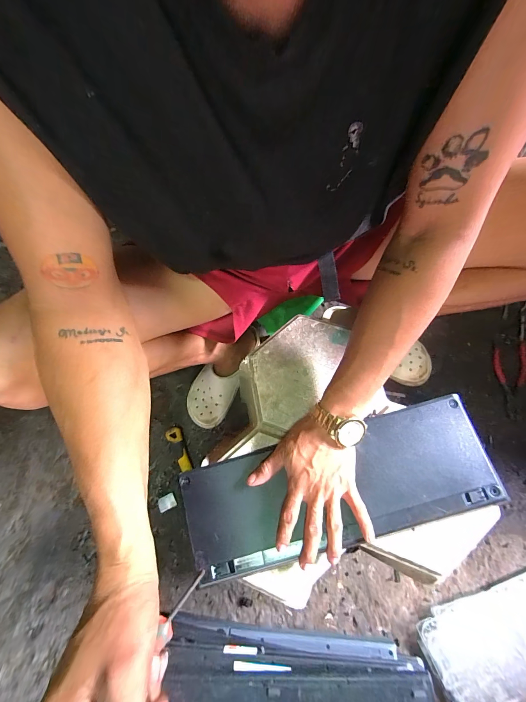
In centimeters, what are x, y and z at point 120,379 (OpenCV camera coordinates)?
(-13.6, 2.7, 27.2)

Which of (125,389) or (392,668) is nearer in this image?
(125,389)

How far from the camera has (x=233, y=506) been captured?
394mm

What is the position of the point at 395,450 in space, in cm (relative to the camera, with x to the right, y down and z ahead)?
(18.3, 13.8, 39.5)

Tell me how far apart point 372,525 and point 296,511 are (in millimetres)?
96

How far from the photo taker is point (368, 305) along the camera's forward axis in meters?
0.34

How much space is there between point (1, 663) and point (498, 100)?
115.2cm

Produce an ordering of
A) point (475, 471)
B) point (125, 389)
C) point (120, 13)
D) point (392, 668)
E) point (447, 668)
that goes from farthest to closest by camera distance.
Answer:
1. point (447, 668)
2. point (392, 668)
3. point (475, 471)
4. point (125, 389)
5. point (120, 13)

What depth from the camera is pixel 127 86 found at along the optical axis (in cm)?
18.2

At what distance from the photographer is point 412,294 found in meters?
0.30

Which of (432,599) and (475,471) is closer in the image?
(475,471)

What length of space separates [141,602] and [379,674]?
0.44 metres

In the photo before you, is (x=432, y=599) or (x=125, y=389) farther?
(x=432, y=599)

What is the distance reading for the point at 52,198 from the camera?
0.20 meters

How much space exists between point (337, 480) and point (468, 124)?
14.50 inches

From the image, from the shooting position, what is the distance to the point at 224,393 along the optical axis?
25.93 inches

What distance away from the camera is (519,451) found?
1.987 ft

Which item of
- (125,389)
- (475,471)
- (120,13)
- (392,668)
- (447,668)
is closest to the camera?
(120,13)

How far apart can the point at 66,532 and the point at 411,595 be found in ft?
2.43

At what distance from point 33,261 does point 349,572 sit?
0.72 meters

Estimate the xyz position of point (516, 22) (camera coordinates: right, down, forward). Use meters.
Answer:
(0.152, -0.197, 0.171)

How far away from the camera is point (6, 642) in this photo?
59.9cm

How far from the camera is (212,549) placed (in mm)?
374
